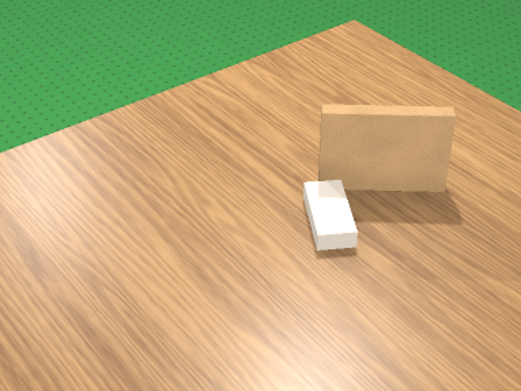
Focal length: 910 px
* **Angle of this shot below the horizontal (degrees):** 38
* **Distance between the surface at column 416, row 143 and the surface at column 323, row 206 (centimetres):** 14.7
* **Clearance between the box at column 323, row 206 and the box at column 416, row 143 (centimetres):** 1.1
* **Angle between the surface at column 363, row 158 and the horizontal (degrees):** 90
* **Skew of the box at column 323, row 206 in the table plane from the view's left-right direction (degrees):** 83
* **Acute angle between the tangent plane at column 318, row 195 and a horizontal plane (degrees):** 0
